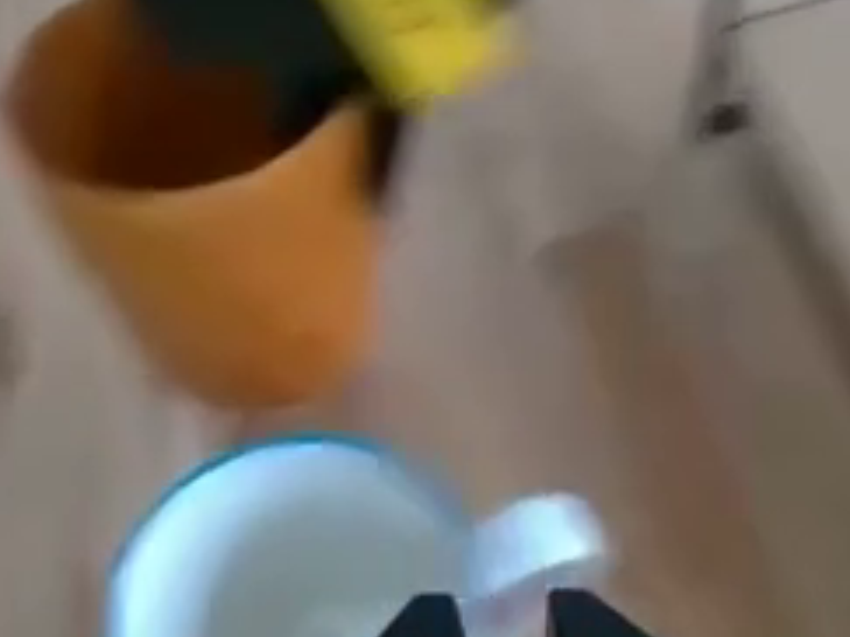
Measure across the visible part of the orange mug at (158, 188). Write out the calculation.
True size ≈ 10.2 cm
Opposite edges: (5, 111), (370, 296)
Size in the image = √((370 − 5)² + (296 − 111)²) = 409 px
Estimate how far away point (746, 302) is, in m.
0.382
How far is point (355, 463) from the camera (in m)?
0.263
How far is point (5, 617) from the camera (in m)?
0.370
